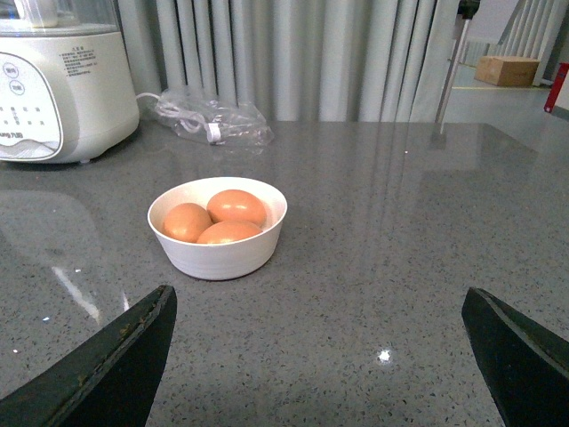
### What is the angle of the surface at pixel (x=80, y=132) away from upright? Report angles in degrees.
4 degrees.

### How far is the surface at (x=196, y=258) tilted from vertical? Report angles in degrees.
16 degrees.

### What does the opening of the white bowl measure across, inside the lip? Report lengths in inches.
4 inches.

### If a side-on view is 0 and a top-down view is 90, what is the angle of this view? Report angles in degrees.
30 degrees.

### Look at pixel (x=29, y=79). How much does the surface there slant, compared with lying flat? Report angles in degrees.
89 degrees.

